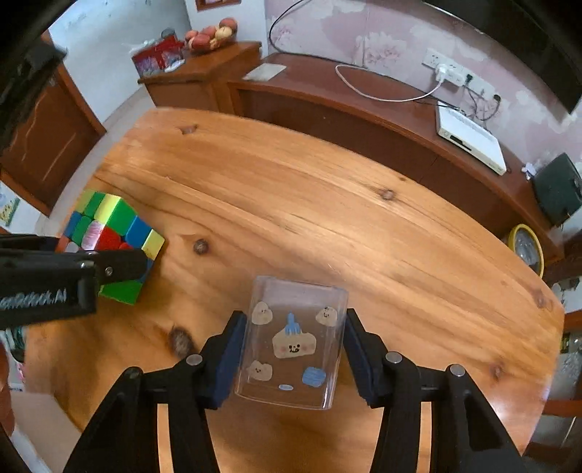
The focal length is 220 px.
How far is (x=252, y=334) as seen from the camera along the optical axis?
0.335 ft

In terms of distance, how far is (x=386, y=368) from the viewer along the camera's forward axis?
70 millimetres

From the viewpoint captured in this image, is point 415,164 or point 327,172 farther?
point 415,164

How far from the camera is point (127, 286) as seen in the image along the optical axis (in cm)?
11.3

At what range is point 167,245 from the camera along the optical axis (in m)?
0.146

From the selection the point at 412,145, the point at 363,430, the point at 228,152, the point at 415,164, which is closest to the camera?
the point at 363,430

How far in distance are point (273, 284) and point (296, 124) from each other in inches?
35.55

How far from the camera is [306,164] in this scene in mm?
168

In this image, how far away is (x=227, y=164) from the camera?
0.168m

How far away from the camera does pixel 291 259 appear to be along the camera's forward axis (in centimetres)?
14.4

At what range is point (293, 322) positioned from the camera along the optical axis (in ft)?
0.336

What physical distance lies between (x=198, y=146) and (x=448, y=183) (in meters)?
0.861

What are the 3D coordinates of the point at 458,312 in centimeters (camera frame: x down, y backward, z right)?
(4.1, -13.1, 12.2)

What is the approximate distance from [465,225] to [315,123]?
2.574 feet

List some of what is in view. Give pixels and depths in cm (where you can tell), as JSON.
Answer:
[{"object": "dark speaker-like box", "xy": [556, 189]}, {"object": "clear plastic box", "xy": [293, 341]}, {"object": "white cable", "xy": [391, 100]}, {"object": "long dark-brown cabinet", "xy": [364, 120], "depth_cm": 64.0}]

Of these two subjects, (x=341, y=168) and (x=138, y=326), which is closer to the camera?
(x=138, y=326)

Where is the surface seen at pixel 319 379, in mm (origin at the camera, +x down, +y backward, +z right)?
(58, -94, 12)

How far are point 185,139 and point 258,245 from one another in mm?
142
